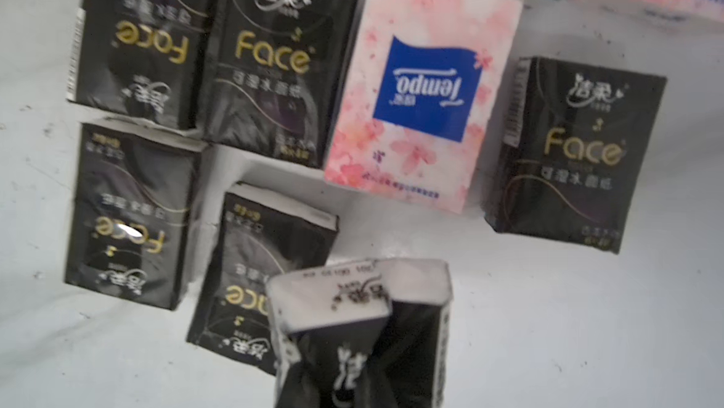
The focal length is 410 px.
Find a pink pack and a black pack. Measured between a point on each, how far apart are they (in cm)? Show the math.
Pink pack: pixel (422, 84), depth ≈ 14.3 cm
Black pack: pixel (245, 281), depth ≈ 16.0 cm
Gap in the image plane ≈ 9.4 cm
Depth gap = 16.0 - 14.3 = 1.7 cm
Distance = √(gap in the image plane² + depth gap²) = √(9.4² + 1.7²) = 9.6 cm
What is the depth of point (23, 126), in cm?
18.0
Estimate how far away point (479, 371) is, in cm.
18.9
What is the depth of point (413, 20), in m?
0.140
